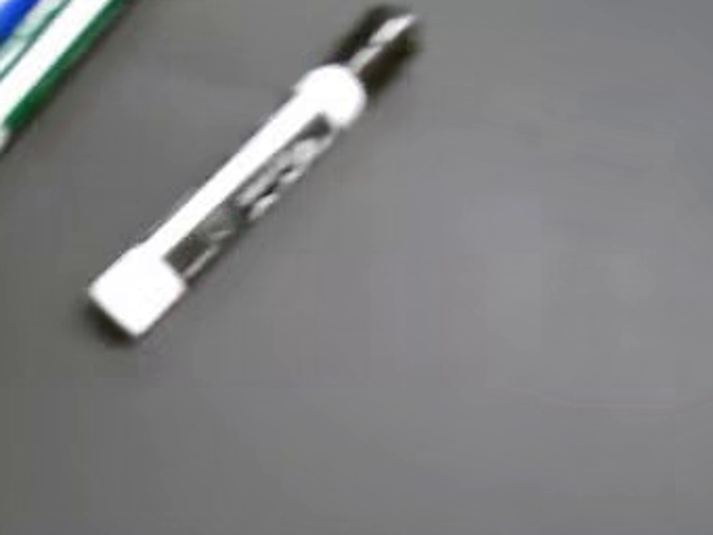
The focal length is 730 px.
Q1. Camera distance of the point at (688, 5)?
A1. That's 9.0 inches.

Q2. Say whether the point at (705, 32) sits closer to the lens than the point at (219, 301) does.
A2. no

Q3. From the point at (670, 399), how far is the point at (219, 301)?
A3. I get 4.8 inches.

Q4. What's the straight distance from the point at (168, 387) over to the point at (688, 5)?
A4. Roughly 7.1 inches in a straight line.

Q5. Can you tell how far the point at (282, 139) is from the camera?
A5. Estimated at 7.6 inches.

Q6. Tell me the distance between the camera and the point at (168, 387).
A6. Depth: 7.4 inches.

